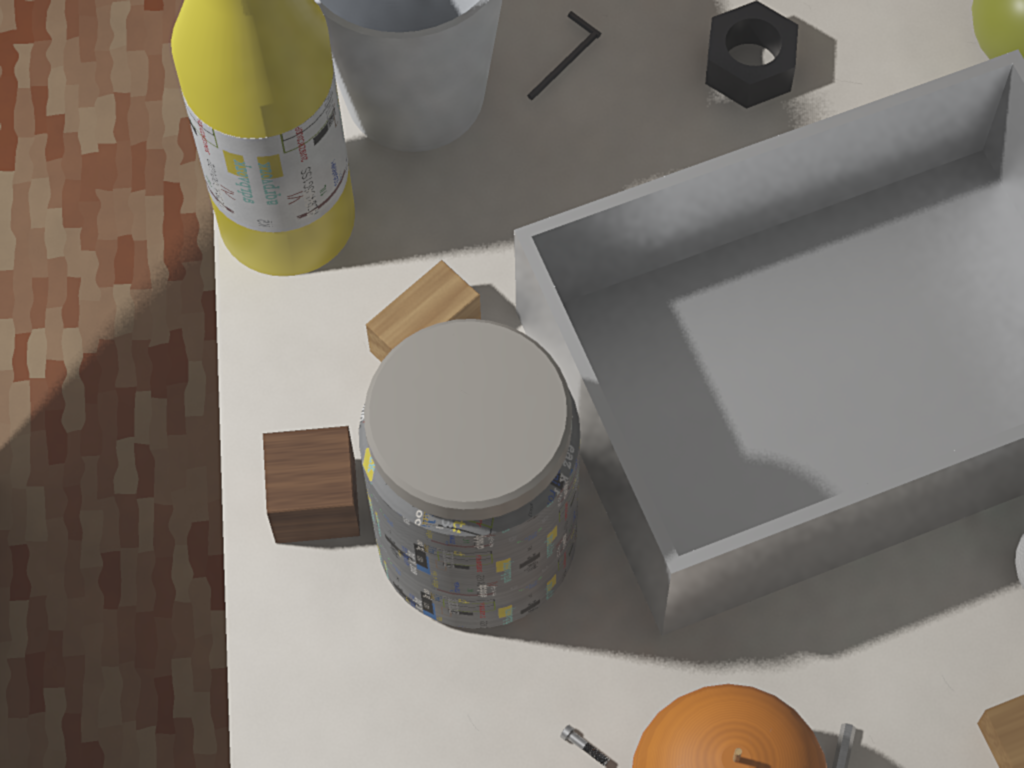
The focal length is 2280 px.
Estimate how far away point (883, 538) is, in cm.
91.4
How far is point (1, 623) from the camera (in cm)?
157.6
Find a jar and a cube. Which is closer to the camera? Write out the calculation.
Jar: pixel (472, 472), depth ≈ 80.5 cm
Cube: pixel (311, 484), depth ≈ 90.5 cm
Compare the depths: 80.5 < 90.5
Answer: jar
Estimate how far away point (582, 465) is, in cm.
94.4
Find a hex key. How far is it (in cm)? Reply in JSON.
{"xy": [570, 57], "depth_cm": 102.4}
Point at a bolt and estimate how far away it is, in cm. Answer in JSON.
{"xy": [583, 745], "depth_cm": 88.9}
